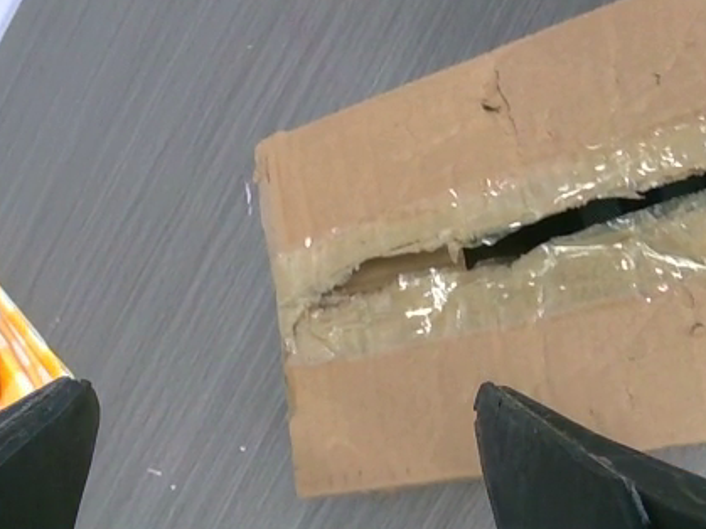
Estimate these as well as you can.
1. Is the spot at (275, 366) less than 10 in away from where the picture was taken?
nope
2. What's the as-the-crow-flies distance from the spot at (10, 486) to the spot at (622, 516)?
3.5 in
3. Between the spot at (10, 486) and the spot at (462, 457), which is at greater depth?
the spot at (462, 457)
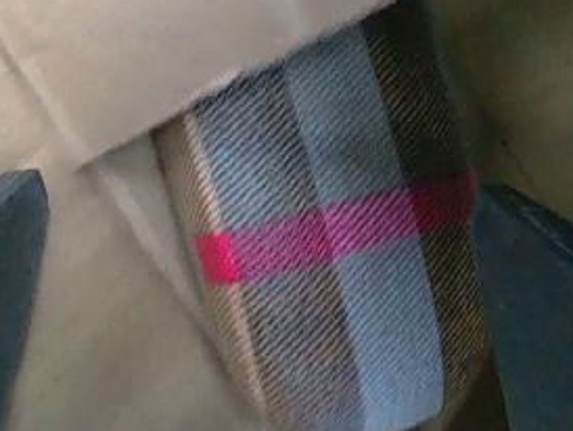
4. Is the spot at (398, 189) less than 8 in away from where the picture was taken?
yep
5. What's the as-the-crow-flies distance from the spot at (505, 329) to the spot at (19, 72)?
4.1 in
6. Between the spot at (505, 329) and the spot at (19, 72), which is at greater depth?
the spot at (19, 72)
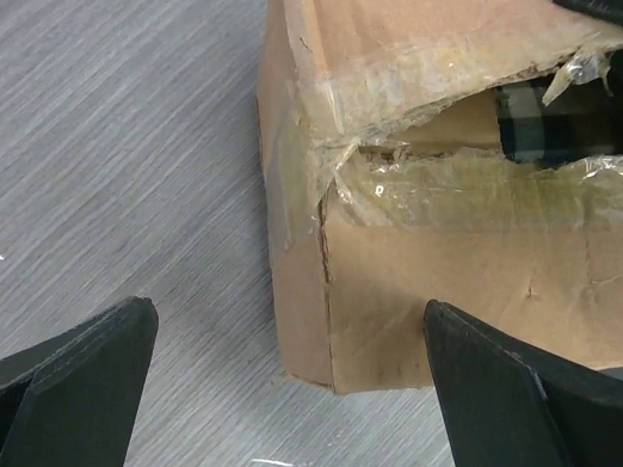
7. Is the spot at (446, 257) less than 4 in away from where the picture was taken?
nope
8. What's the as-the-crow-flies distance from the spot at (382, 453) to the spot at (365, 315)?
6.3 in
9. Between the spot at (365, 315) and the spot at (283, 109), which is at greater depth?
the spot at (283, 109)
